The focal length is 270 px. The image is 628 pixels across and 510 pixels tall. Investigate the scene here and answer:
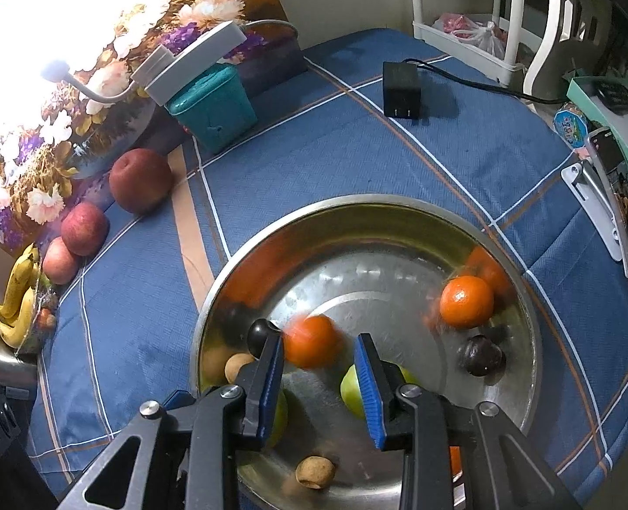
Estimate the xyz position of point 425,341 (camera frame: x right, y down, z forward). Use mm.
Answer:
(77, 59, 166)

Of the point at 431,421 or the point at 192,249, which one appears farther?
the point at 192,249

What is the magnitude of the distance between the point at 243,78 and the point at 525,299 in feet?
1.253

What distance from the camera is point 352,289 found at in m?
0.192

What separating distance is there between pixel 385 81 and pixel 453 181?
0.118m

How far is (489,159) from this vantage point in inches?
8.06

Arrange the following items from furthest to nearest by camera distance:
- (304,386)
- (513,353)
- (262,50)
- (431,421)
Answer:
(262,50) > (304,386) > (513,353) > (431,421)

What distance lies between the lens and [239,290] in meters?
0.189

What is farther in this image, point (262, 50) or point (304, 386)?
point (262, 50)

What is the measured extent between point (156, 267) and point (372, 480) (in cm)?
27.3

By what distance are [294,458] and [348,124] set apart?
305 millimetres

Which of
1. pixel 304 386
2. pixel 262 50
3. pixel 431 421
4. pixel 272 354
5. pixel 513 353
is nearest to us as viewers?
pixel 431 421

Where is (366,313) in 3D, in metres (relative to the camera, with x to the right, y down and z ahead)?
(0.037, 0.041, 0.183)

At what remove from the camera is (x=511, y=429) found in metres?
0.050

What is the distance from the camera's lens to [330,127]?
0.259 meters

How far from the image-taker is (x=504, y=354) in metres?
0.138

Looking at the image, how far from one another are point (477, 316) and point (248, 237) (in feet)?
0.609

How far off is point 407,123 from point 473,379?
24.0cm

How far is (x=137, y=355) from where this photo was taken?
214 mm

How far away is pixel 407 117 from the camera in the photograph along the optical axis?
0.792 feet

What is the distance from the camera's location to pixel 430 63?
11.00 inches

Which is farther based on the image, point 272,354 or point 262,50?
point 262,50

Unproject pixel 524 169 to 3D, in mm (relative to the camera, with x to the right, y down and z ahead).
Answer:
(204, -88, 193)
